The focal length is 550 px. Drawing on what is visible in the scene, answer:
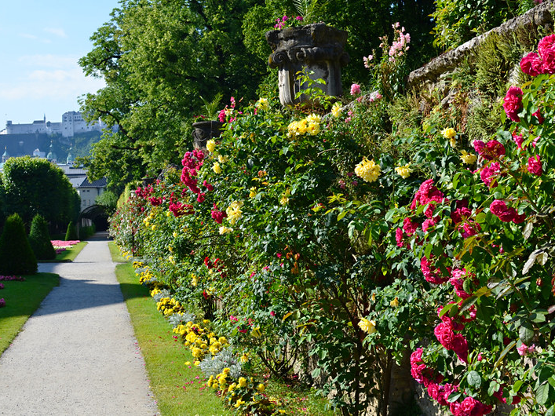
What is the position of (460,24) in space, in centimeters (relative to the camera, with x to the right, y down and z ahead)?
(182, -183, 546)

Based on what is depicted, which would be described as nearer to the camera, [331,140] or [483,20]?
[331,140]

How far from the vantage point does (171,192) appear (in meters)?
7.91

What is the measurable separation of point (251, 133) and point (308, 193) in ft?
2.69

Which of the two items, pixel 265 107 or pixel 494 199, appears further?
pixel 265 107

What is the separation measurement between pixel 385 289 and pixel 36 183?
4285 cm

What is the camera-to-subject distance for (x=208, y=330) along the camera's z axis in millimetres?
7191

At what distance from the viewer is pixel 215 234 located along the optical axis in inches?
233

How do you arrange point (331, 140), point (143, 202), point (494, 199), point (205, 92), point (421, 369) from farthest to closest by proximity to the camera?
point (205, 92) > point (143, 202) > point (331, 140) > point (421, 369) > point (494, 199)

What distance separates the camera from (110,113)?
88.3ft

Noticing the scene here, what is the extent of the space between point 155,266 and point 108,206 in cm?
4242

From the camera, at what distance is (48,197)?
4227 cm

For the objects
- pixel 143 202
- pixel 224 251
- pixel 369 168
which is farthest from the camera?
pixel 143 202

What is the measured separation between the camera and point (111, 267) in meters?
18.1

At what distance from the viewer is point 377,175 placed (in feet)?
10.7

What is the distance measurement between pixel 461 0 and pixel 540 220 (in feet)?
13.1

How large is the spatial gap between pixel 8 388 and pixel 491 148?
5366mm

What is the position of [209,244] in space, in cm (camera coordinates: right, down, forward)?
(-75, 40, 602)

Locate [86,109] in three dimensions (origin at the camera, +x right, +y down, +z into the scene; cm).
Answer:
(-931, -481, 2654)

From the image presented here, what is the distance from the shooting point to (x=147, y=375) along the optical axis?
5.86 meters

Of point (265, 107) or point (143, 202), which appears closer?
point (265, 107)

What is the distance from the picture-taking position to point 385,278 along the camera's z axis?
3.83 metres

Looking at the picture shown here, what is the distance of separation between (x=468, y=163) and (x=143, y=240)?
40.4 feet
